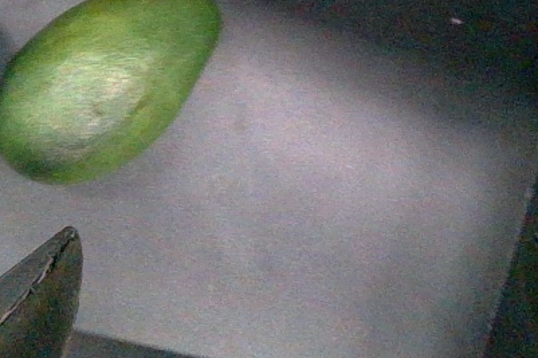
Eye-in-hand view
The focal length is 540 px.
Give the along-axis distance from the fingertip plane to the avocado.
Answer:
The avocado: 7.4 centimetres.
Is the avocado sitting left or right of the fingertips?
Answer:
Looks like left.
